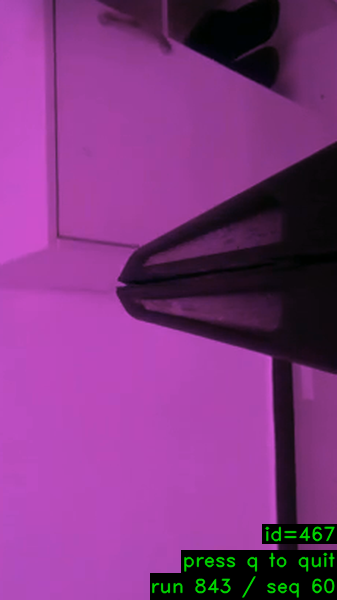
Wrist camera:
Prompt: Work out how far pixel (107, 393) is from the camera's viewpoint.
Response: ~669 mm

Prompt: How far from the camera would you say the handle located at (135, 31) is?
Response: ~444 mm

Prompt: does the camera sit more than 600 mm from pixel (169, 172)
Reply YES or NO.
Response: NO

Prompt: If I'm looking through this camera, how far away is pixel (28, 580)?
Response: ~572 mm

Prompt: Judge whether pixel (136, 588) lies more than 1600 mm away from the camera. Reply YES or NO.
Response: NO

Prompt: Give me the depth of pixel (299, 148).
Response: ~620 mm

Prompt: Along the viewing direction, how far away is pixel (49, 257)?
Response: ~394 mm

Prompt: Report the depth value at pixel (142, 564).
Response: ~683 mm

